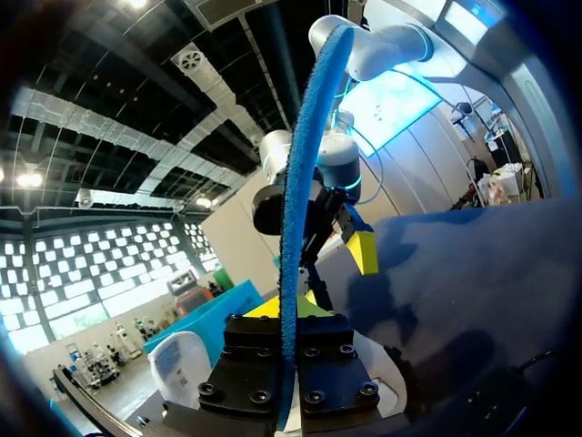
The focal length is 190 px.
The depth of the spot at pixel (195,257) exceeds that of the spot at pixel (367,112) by 5.97 m.
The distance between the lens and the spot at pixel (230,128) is 6.54 m.
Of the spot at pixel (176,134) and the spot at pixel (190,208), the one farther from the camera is the spot at pixel (190,208).
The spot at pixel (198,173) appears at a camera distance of 7.38 m.
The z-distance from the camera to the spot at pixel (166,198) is 7.45 m.
